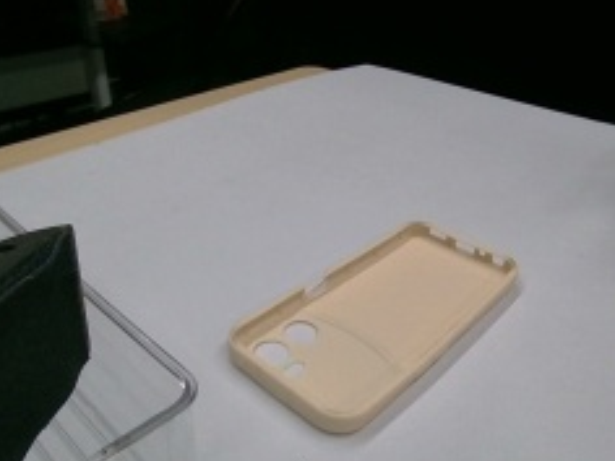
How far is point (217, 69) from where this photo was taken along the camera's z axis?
0.964 meters

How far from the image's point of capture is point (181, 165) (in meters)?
0.460

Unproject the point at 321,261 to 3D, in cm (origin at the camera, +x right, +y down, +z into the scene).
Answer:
(0.9, 1.9, 34.8)

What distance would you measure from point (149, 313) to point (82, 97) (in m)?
1.761

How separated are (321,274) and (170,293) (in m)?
0.085

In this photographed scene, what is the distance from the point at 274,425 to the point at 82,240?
19.1cm

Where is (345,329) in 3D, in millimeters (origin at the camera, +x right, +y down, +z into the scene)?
(20, 52, 293)

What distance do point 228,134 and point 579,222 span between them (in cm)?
30.6

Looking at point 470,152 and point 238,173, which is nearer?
point 238,173

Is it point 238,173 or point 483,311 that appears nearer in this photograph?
point 483,311

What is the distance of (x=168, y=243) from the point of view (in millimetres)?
358

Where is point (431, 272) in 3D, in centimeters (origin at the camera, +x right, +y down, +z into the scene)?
(7.5, 2.5, 34.1)

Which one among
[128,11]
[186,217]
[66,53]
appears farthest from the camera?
[128,11]

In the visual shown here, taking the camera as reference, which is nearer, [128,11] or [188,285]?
[188,285]

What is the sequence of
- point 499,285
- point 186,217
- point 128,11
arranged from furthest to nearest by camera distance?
point 128,11 → point 186,217 → point 499,285

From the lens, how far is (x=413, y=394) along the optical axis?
0.838ft

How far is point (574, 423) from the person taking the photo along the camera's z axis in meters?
0.243

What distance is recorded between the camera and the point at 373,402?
24.0cm

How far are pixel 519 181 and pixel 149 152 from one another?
1.014 ft

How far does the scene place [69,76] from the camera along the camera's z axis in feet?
5.886

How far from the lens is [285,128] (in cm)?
53.7

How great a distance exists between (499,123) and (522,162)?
0.101m

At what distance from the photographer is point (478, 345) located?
287mm
